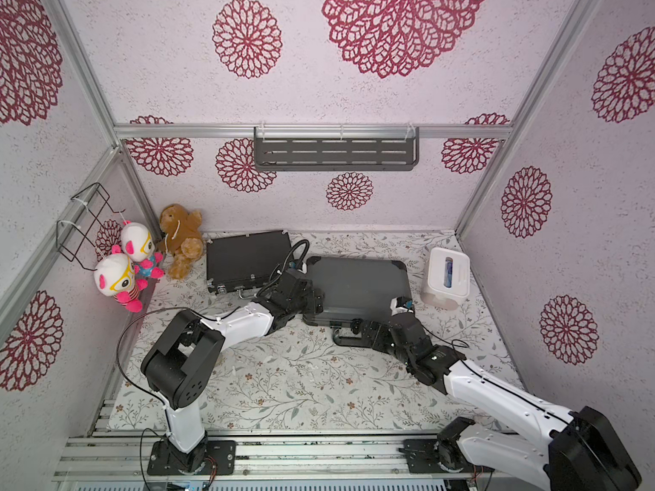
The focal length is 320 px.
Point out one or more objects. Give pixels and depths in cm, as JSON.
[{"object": "white tissue box", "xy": [446, 279], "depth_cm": 102.2}, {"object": "brown teddy bear", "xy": [183, 235], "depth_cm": 111.4}, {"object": "black flat poker case", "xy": [239, 262], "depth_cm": 108.7}]
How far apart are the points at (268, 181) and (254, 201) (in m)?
0.101
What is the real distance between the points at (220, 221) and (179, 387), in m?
0.848
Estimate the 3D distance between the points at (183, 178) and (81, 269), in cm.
47.4
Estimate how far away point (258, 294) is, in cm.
76.1
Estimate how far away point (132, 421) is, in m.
0.812
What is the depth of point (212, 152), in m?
1.018
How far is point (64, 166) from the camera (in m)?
0.769
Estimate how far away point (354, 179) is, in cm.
111.4
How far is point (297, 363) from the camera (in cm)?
91.1
